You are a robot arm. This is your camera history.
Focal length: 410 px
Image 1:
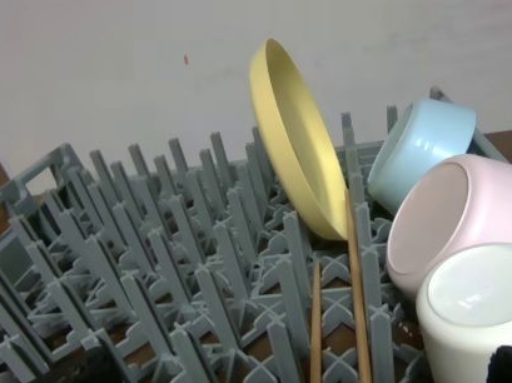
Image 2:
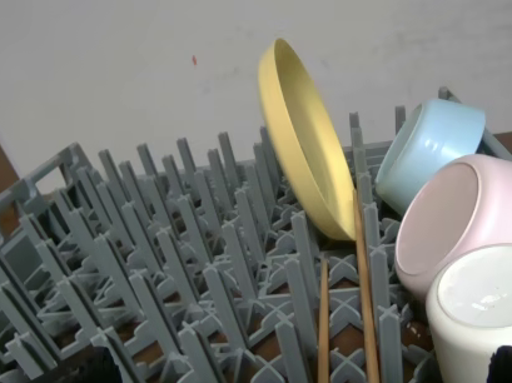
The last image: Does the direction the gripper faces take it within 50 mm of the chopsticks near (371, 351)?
no
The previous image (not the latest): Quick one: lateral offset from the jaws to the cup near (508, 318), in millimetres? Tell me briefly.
Maybe 73 mm right.
